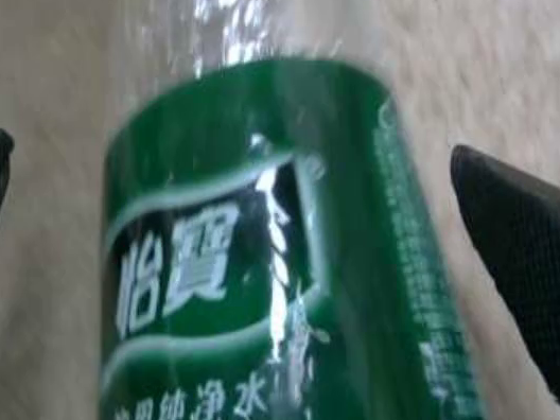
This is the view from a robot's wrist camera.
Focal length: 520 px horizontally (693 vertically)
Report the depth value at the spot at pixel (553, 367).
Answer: 10.2 centimeters
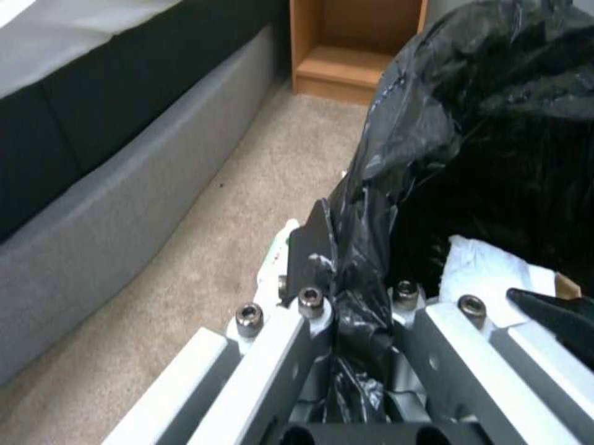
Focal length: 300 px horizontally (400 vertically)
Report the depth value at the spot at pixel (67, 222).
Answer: 44.5 centimeters
